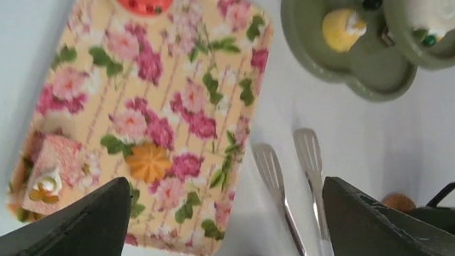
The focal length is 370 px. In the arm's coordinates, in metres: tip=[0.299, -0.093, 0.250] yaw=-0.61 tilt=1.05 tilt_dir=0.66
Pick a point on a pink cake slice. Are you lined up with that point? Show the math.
Pink cake slice: at (56, 167)
Spot straight below the gripper: (118, 181)
Error right in the picture: about -0.057 m
Error up in the picture: about 0.012 m
Picture right, in the arm's axes = (cos(yaw), sin(yaw)) = (cos(-0.61), sin(-0.61)) = (0.820, -0.573)
Picture up, in the arm's axes = (-sin(yaw), cos(yaw)) = (0.573, 0.820)
Move = error right * picture right + error up * picture up = -0.057 * (0.820, -0.573) + 0.012 * (0.573, 0.820) = (-0.040, 0.043) m
Target = tip + move = (0.299, -0.093) + (-0.040, 0.043) = (0.259, -0.050) m
Length of the move = sqrt((-0.040)^2 + 0.043^2) = 0.059 m
Lined up (within 0.02 m)? 0.059 >= 0.02, so no
